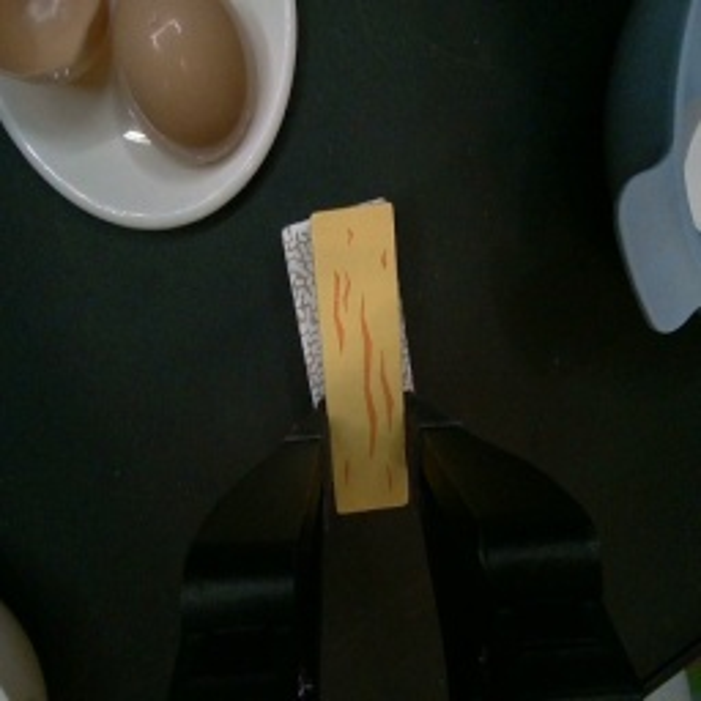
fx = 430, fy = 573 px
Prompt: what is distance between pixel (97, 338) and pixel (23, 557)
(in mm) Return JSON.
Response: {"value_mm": 80}

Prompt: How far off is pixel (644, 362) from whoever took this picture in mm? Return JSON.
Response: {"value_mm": 206}

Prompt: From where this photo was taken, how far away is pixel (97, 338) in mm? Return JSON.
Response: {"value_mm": 173}

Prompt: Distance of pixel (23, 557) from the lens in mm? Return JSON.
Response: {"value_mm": 182}

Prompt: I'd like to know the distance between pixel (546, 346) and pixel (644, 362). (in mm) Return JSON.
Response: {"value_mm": 52}

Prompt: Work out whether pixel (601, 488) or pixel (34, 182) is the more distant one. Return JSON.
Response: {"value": "pixel (601, 488)"}

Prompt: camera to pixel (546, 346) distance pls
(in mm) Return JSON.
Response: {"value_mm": 199}

